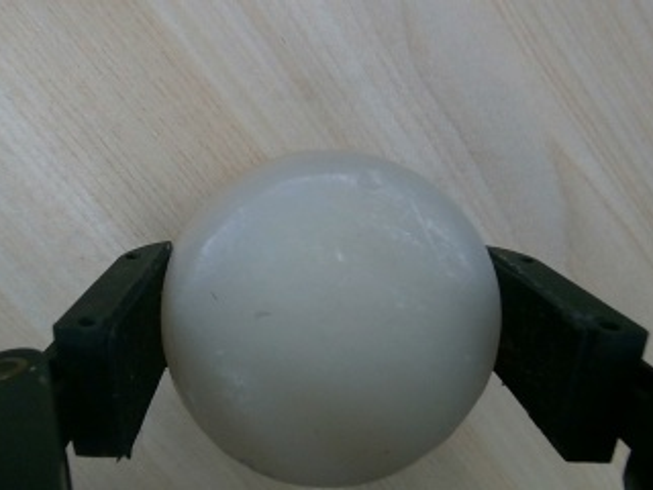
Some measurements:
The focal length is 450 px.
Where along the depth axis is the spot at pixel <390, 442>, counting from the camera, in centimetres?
Approx. 7.3 centimetres.
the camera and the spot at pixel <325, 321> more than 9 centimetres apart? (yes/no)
No.
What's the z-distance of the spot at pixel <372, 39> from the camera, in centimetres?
Approx. 12.5 centimetres.
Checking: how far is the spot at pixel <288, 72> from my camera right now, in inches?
Approx. 4.8 inches.
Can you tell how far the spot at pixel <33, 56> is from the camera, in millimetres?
Approx. 110 millimetres.
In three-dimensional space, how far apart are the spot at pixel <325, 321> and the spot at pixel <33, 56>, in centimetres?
Approx. 10.8 centimetres.
